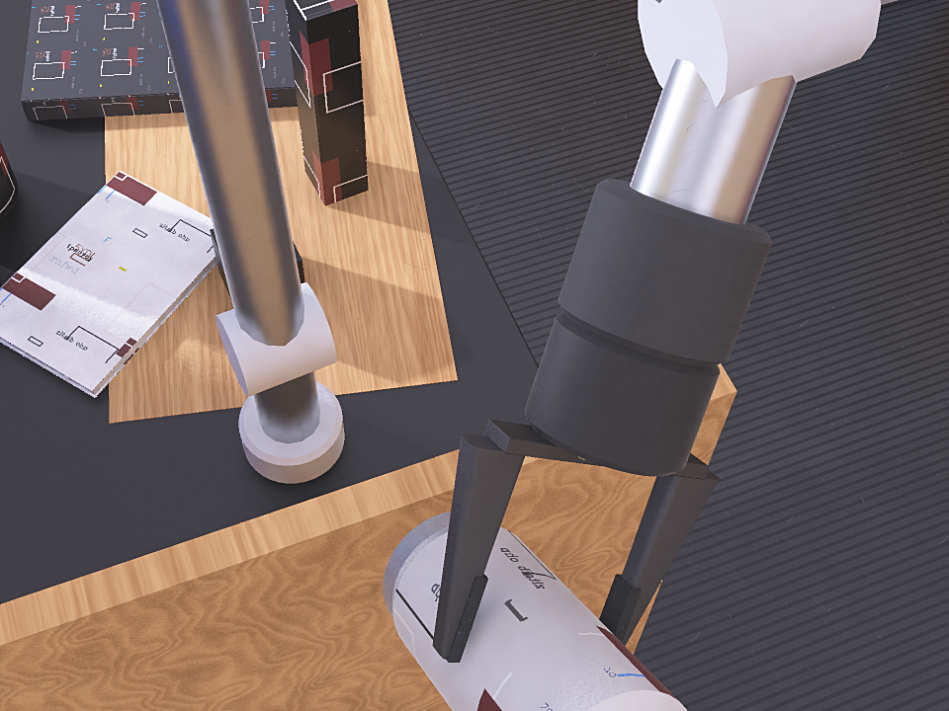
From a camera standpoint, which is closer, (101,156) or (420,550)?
(420,550)

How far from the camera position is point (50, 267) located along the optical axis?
100.6cm

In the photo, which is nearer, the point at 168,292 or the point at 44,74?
the point at 168,292

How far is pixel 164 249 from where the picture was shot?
1018 millimetres

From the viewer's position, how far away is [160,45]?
1122mm

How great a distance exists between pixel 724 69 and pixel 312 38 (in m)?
0.54

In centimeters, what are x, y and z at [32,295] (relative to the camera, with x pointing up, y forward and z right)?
(4.6, 99.0, -34.0)

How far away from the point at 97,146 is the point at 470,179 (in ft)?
2.98

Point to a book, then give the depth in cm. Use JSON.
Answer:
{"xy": [106, 282], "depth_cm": 99.9}

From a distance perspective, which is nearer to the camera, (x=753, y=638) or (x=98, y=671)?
(x=98, y=671)

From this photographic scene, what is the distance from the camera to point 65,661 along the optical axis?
63.2 cm

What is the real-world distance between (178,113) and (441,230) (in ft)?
0.85

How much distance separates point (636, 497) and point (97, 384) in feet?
1.40

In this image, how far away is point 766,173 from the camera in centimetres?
196.2

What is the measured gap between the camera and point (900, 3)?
2176 millimetres

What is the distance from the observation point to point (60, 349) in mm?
965

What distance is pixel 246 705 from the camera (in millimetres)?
779

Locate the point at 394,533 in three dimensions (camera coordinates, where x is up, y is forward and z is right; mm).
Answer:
(-91, 659, -41)
